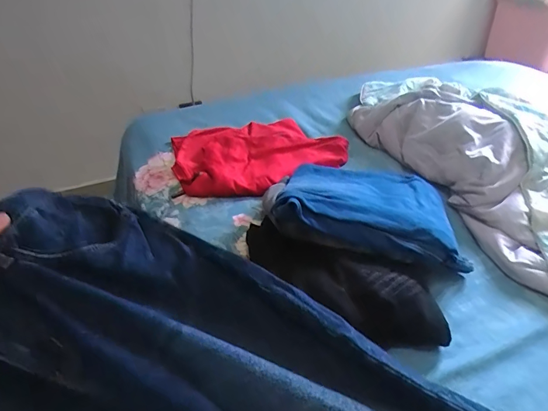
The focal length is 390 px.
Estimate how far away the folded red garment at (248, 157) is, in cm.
82.0
